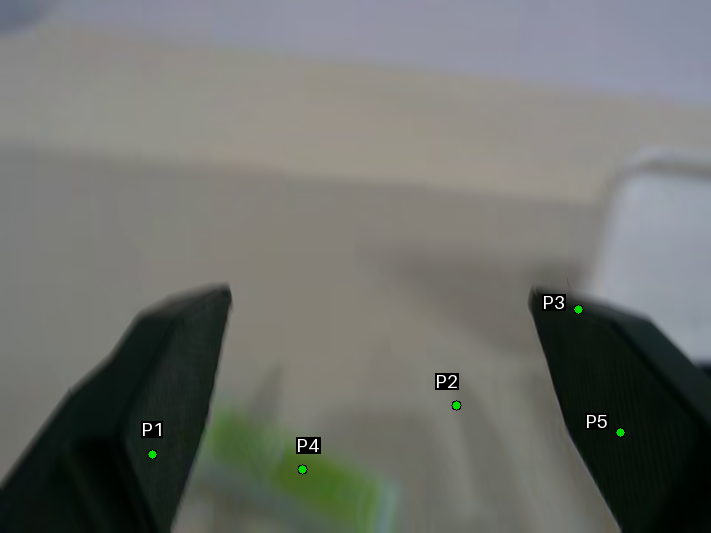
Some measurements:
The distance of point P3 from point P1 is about 7.9 centimeters.
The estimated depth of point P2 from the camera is 17.9 centimeters.
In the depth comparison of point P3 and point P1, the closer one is point P1.
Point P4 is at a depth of 15.2 centimeters.
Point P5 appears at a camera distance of 7.0 centimeters.
